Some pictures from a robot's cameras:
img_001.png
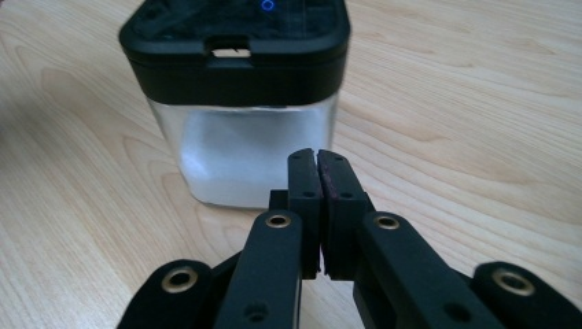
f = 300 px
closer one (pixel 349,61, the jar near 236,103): the jar near 236,103
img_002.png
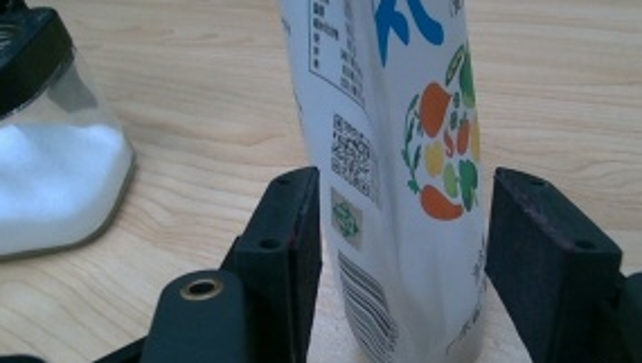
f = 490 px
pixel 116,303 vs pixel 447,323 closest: pixel 447,323
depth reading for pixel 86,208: 219 mm
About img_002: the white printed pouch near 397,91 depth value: 83 mm
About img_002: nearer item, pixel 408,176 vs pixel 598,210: pixel 408,176
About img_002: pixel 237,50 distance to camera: 357 mm
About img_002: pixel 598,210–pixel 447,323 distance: 108 mm
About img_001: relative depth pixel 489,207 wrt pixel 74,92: -71 mm
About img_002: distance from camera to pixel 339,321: 164 mm
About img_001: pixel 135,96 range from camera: 215 mm
